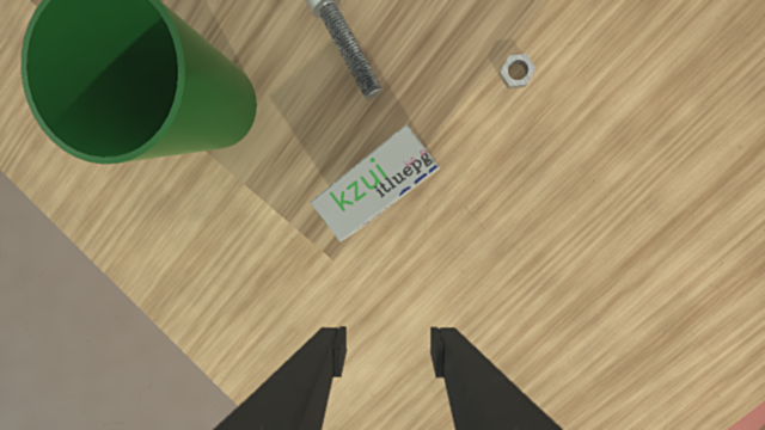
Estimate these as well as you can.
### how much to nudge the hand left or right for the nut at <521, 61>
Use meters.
0.073 m right, roughly.

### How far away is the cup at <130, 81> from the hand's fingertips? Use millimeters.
Looks like 206 mm.

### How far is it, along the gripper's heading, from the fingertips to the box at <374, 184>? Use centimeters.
Roughly 7.4 cm ahead of the tips.

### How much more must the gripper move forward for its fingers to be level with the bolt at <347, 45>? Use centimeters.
Around 11.4 cm to go.

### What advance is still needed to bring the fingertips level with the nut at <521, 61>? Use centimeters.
About 10.8 cm.

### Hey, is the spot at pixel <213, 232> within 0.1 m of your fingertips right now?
Nope.

